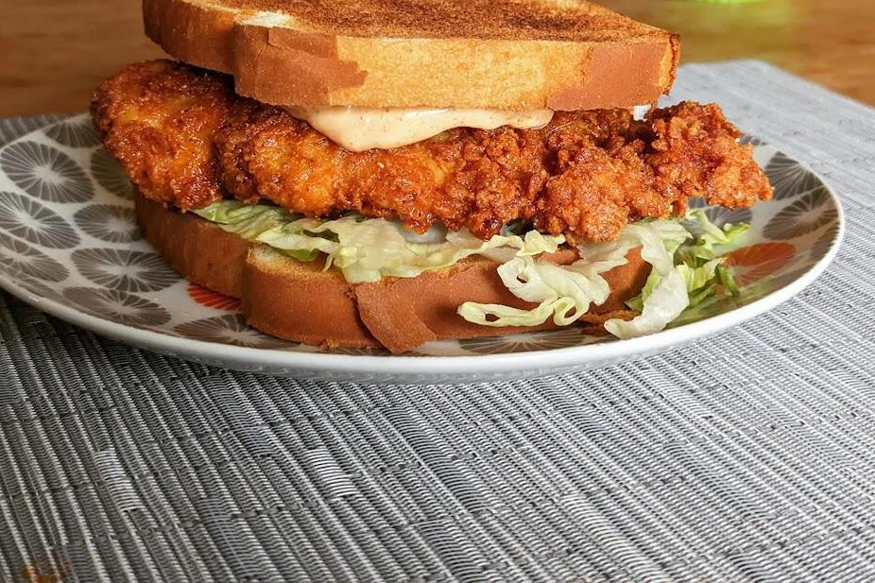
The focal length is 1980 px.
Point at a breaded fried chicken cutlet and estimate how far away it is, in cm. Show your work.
Position in the image: (420, 157)
Edge pixels: (92, 108), (768, 195)
Size in the image = √((768 - 92)² + (195 - 108)²) = 682 px
True size ≈ 16.2 cm
Distance = focal length · true size / size in the image = 1980 · 16.2 / 682 = 47.0 cm
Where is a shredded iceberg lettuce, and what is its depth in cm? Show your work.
Position in the image: (516, 262)
Edge pixels: (195, 212), (732, 282)
Size in the image = √((732 - 195)² + (282 - 212)²) = 542 px
True size ≈ 12.5 cm
Distance = focal length · true size / size in the image = 1980 · 12.5 / 542 = 45.7 cm
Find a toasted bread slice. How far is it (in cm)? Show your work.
Position in the image: (409, 42)
Edge pixels: (146, 18), (677, 60)
Size in the image = √((677 - 146)² + (60 - 18)²) = 533 px
True size ≈ 13.0 cm
Distance = focal length · true size / size in the image = 1980 · 13.0 / 533 = 48.3 cm
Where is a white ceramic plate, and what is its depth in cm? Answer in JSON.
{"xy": [148, 304], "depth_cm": 46.9}
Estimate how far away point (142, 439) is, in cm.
41.7
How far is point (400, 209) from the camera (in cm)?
46.0
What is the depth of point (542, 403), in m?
0.436
